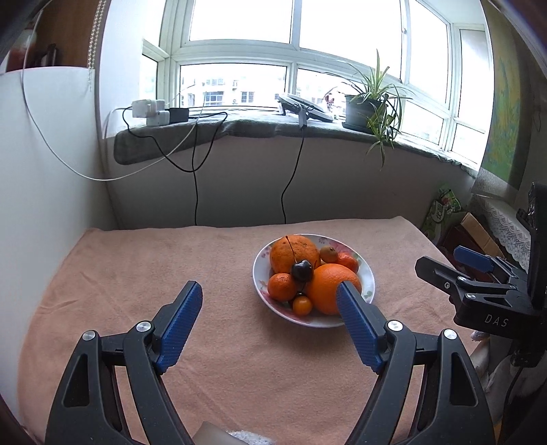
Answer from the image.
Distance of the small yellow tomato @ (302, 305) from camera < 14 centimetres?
no
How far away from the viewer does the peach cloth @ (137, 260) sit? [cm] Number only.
31.3
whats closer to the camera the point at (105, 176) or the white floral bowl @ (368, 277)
white floral bowl @ (368, 277)
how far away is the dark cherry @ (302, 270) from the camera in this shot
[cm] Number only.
24.1
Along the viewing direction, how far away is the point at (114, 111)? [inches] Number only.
15.9
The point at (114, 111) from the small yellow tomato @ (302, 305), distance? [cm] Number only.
65.8
